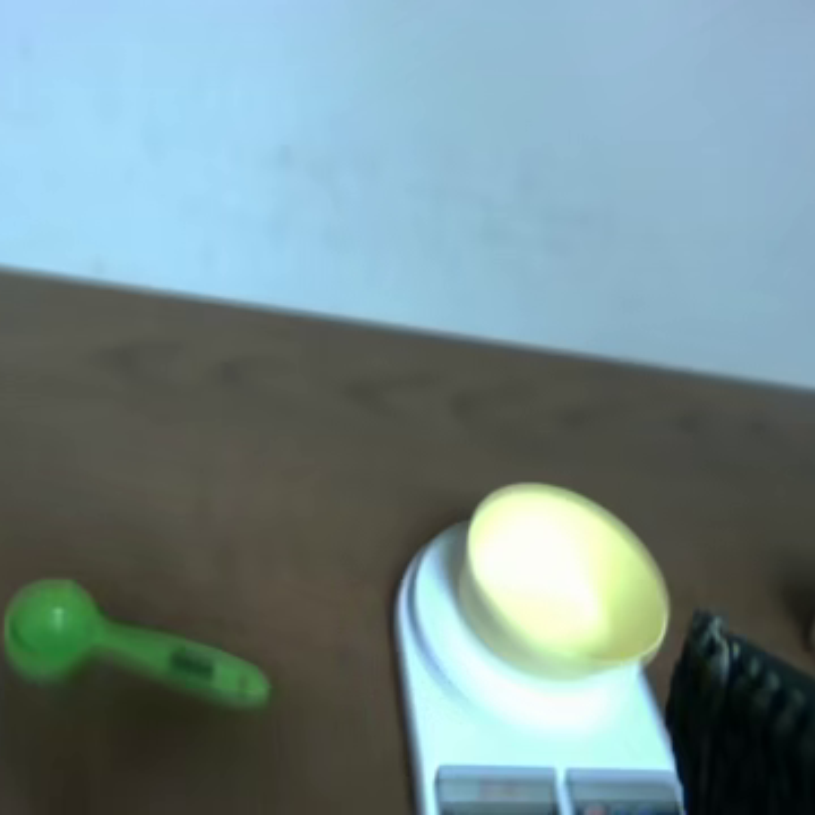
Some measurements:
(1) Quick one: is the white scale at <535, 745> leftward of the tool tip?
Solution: Nope
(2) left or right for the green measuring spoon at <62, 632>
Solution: Left
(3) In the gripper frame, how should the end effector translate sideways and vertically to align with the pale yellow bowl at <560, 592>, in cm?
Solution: Right 13.9 cm / down 23.0 cm
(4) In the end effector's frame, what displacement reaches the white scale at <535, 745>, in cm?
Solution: Right 10.8 cm / down 26.5 cm / forward 20.4 cm
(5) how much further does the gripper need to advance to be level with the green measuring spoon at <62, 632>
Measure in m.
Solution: Roughly 0.215 m
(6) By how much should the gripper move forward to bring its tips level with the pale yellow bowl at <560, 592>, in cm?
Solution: Roughly 28.7 cm
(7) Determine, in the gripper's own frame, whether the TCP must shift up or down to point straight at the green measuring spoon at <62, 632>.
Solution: Down
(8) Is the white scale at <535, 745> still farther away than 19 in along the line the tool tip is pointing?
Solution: Nope
